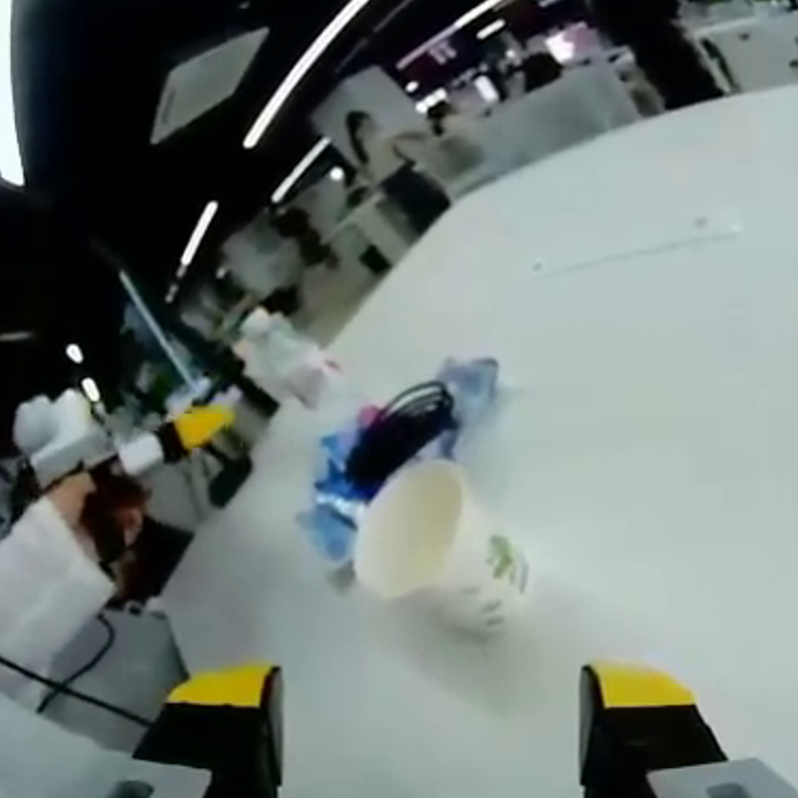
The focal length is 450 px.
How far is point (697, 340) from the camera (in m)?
0.25
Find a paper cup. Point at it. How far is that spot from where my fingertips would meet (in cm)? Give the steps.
Where the fingertips would meet: pixel (457, 651), depth: about 12.8 cm
Paper cup: pixel (402, 545), depth: about 21.6 cm
Forward = object depth - fingertip depth = 21.6 - 12.8 = 8.8 cm
Right of the fingertips: about -2.0 cm
Down from the fingertips: about -1.8 cm
Straight-line distance = sqrt(forward^2 + right^2 + down^2) = sqrt(8.8^2 + (-2.0)^2 + (-1.8)^2) = 9.2 cm
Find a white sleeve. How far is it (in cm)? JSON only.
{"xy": [53, 585], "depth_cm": 24.6}
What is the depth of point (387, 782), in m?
0.20
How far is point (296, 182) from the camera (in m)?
3.92
